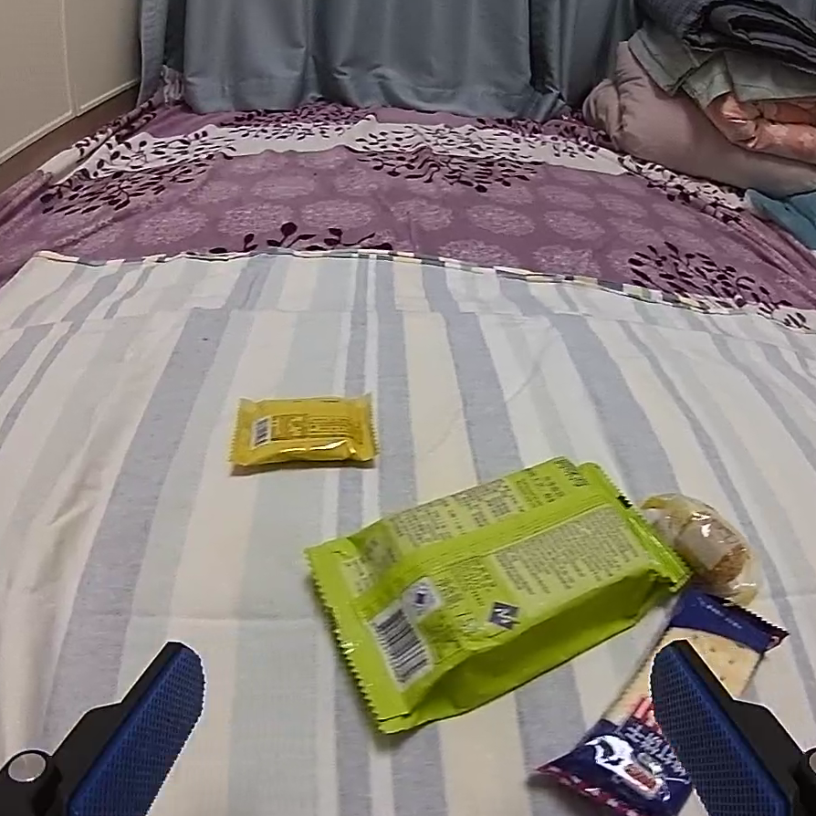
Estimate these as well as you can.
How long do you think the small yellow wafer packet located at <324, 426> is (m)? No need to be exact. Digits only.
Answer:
0.07
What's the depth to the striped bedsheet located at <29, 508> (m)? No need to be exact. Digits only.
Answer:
0.24
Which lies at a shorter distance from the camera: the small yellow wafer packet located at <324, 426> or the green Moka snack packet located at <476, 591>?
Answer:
green Moka snack packet
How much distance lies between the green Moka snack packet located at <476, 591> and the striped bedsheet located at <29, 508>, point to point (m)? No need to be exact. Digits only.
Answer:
0.23
